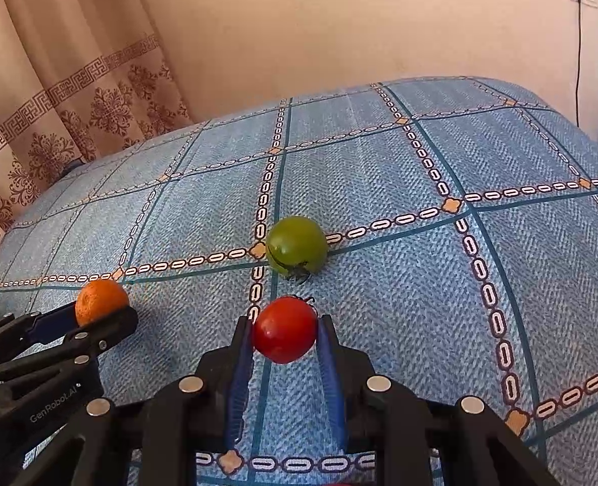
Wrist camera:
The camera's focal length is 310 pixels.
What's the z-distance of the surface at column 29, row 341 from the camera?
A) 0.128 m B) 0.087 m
A
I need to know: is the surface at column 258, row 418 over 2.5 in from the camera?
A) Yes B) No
A
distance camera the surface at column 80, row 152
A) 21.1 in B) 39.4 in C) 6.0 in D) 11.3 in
A
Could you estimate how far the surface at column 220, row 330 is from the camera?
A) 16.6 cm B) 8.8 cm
A
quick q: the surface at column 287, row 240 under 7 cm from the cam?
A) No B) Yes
A
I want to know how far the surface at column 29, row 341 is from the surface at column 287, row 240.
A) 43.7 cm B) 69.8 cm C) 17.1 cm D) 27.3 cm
C
